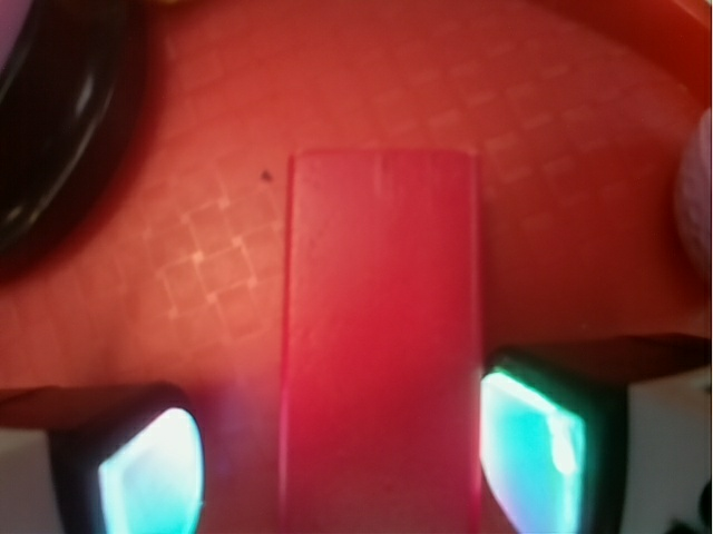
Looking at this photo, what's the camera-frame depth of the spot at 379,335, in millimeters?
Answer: Maybe 55 millimeters.
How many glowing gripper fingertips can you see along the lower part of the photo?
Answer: Two
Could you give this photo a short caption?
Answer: Gripper closing in on a red rectangular object
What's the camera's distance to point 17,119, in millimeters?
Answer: Around 55 millimeters.
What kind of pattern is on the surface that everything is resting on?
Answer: A woven, basket-like texture
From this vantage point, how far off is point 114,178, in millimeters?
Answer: Roughly 74 millimeters from the viewpoint.
